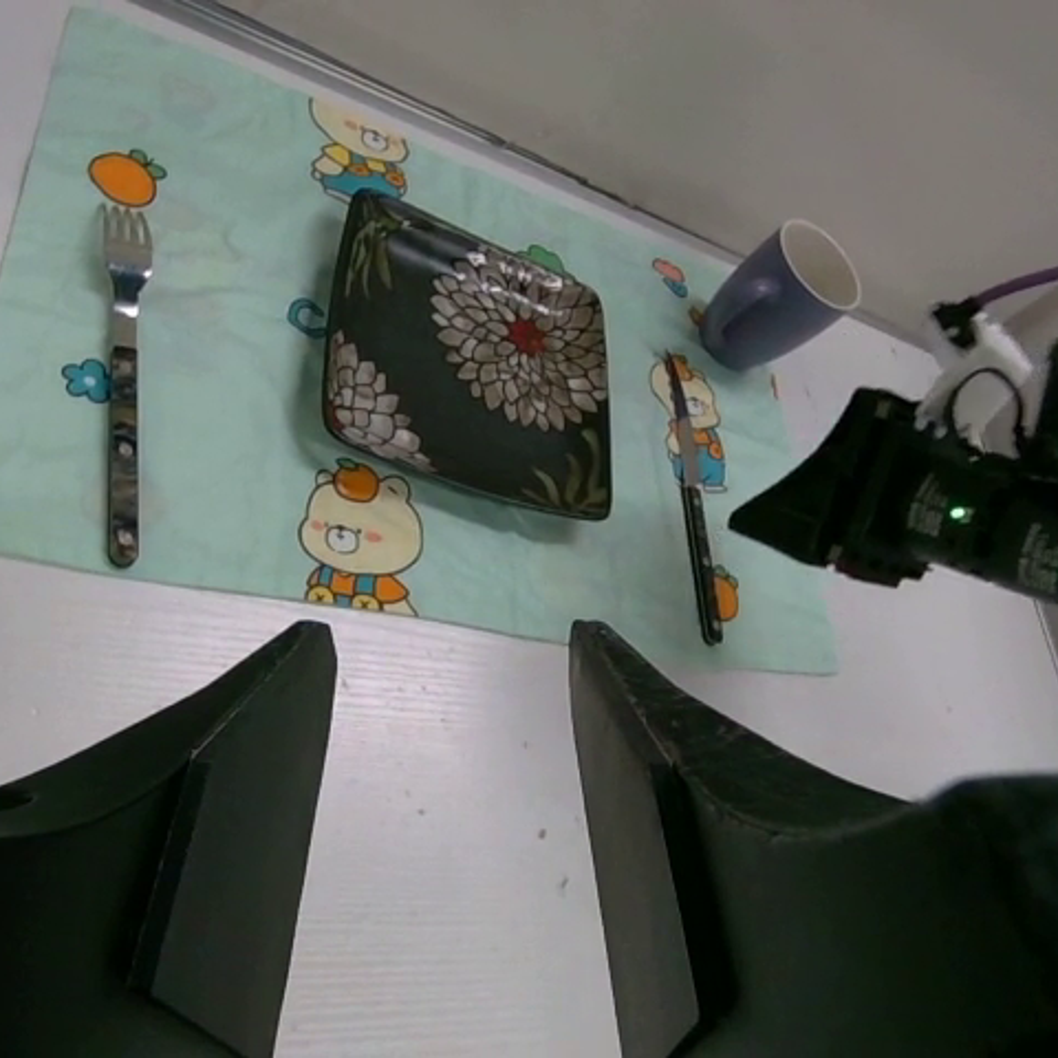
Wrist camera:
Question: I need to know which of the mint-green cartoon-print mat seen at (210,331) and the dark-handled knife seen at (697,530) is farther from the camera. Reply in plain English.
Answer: I'd go with the dark-handled knife.

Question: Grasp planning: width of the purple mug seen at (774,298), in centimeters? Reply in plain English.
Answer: 7.7 cm, roughly.

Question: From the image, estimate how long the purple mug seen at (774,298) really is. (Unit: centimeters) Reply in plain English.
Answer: I make the purple mug seen at (774,298) about 12.0 cm.

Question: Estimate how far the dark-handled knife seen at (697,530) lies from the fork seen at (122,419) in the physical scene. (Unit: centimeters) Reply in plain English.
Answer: I'd say 37.0 cm.

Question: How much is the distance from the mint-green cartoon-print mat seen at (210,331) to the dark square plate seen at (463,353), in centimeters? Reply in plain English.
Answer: I get 15.7 cm.

